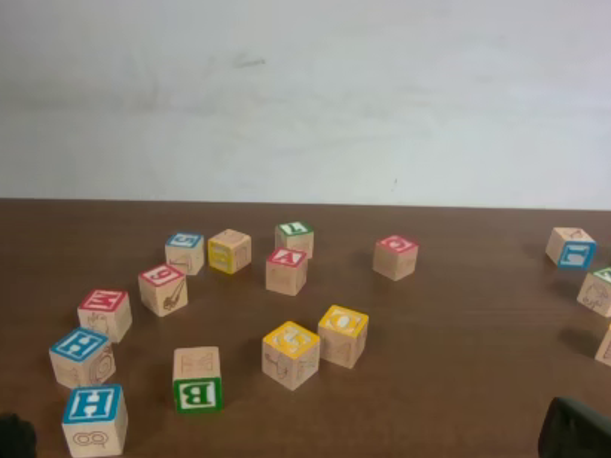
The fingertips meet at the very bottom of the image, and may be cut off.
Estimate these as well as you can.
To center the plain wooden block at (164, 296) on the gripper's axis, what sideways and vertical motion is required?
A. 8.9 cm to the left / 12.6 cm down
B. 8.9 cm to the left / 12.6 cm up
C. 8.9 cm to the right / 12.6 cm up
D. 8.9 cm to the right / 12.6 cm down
A
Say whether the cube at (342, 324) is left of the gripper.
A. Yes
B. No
B
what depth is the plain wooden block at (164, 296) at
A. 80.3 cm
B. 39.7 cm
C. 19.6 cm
B
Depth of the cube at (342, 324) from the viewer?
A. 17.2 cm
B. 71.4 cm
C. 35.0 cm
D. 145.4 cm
C
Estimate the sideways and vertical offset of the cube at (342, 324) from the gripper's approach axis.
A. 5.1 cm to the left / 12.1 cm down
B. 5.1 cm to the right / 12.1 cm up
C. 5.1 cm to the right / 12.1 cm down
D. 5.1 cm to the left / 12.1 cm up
C
